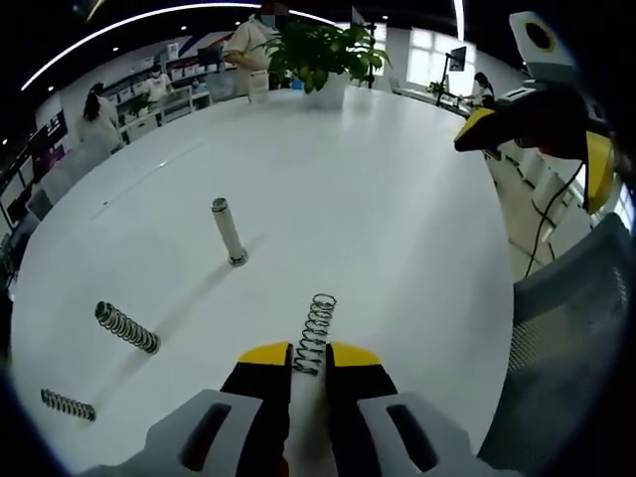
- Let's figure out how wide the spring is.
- About 17 mm.
